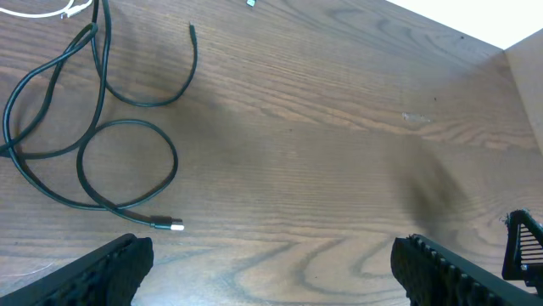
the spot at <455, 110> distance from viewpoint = 639 mm
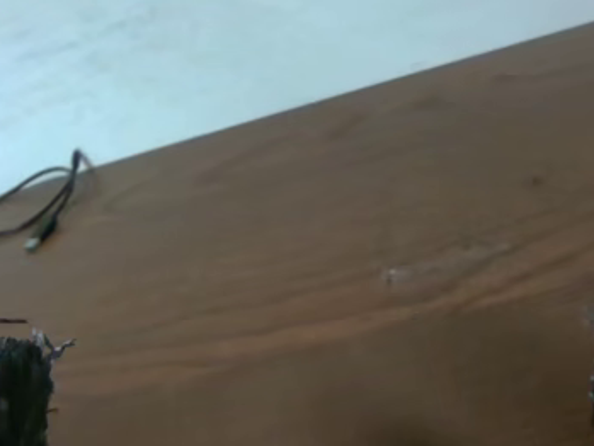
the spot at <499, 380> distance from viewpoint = 274 mm
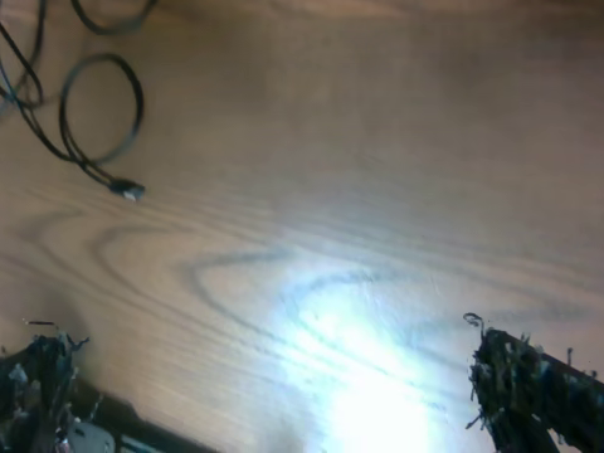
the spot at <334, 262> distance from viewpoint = 320 mm
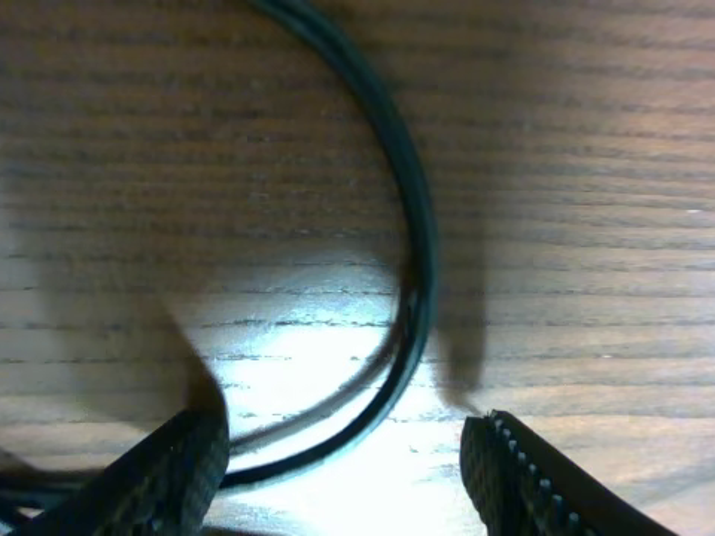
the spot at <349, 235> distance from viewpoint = 83 mm
